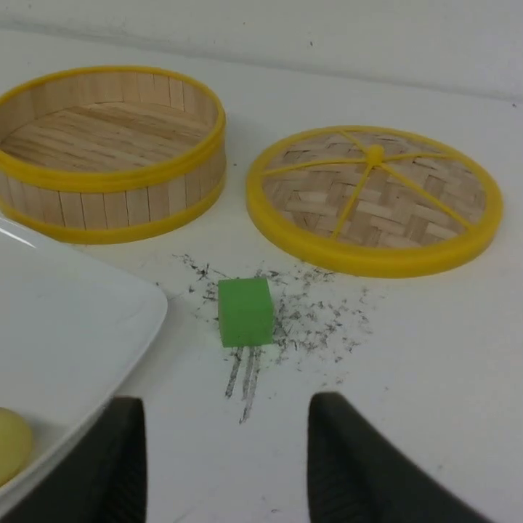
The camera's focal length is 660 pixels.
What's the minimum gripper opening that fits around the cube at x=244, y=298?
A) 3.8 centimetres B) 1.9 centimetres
A
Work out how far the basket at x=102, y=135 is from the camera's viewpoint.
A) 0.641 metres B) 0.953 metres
A
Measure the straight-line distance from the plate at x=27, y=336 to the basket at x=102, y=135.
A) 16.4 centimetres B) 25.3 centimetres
B
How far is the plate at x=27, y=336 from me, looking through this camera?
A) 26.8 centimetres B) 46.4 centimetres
B
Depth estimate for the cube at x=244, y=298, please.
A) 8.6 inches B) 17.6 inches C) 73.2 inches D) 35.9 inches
B
